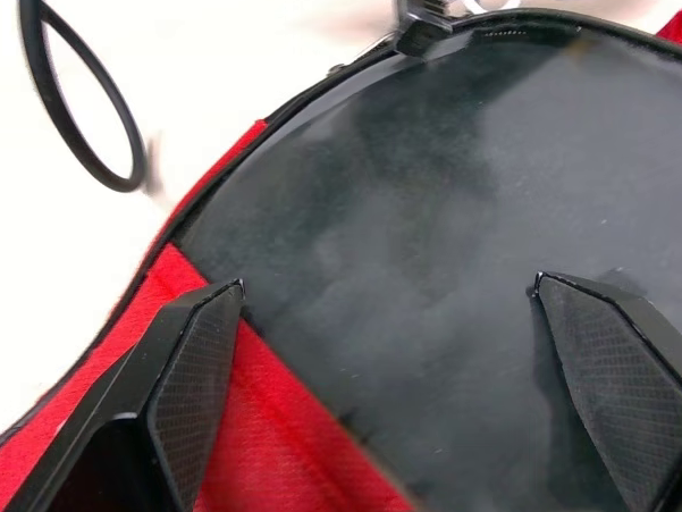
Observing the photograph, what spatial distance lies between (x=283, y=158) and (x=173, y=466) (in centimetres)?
8.5

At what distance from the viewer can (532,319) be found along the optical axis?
0.333 feet

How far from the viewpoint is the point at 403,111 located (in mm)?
127

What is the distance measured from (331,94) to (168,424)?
0.106 meters

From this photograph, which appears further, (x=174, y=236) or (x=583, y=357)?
(x=174, y=236)

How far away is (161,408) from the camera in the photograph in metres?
0.062

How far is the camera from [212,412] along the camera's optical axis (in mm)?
79

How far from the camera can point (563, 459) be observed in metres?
0.087

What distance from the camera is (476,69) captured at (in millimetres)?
138

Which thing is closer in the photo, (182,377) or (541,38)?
(182,377)

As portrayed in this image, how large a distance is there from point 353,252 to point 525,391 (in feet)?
0.164

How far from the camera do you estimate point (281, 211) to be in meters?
0.118

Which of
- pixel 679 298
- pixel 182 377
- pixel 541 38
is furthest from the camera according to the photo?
pixel 541 38

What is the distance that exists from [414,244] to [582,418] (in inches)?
2.03

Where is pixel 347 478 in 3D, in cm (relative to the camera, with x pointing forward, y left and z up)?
(8.6, -0.1, -4.3)

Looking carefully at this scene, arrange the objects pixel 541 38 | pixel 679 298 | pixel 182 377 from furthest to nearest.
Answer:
pixel 541 38
pixel 679 298
pixel 182 377

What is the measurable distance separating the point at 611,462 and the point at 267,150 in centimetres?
10.8

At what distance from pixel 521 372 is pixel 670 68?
0.103 metres

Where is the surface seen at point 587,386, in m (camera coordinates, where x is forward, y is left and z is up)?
(0.082, -0.045, -0.024)

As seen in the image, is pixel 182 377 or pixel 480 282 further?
pixel 480 282

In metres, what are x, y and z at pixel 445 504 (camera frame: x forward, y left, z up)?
(0.086, -0.020, -0.048)

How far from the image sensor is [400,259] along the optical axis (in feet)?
0.362

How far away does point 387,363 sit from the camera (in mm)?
97
